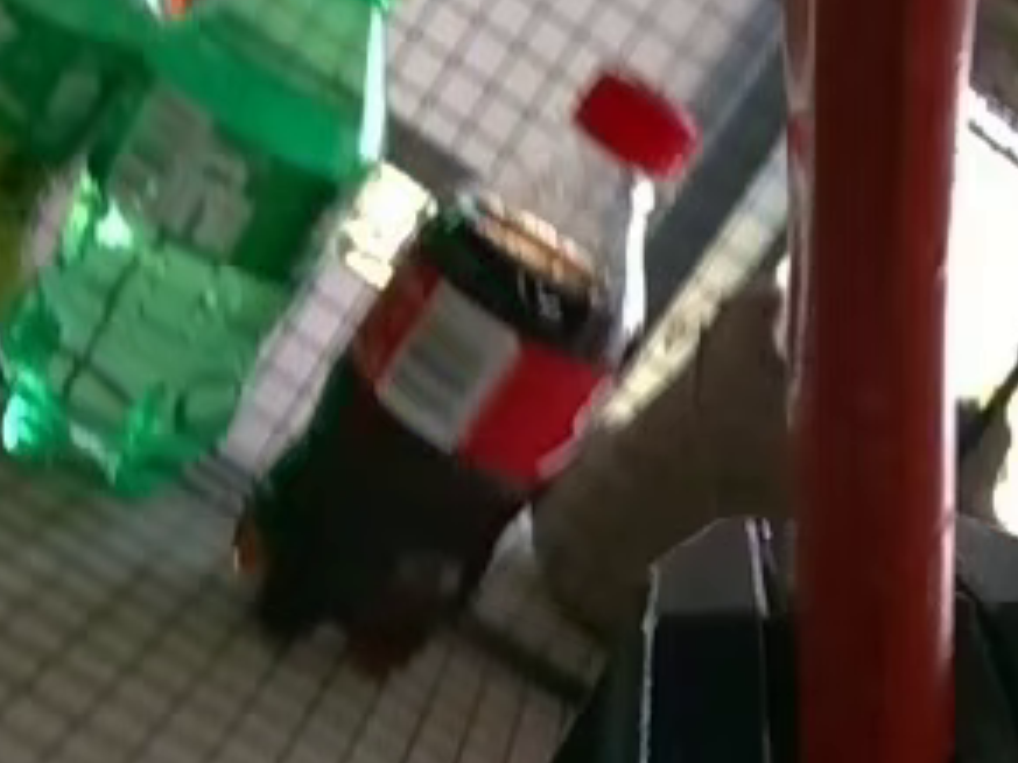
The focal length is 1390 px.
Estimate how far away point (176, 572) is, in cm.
32.7
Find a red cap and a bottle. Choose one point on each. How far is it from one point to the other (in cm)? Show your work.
Red cap: pixel (645, 134), depth: about 32.0 cm
Bottle: pixel (250, 152), depth: about 31.0 cm
Offset across the image: about 8.9 cm
Depth offset = 32.0 - 31.0 = 1.0 cm
Total distance = sqrt(offset across the image^2 + depth offset^2) = sqrt(8.9^2 + 1.0^2) = 9.0 cm
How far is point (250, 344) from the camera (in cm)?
33.4
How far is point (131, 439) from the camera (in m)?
0.33
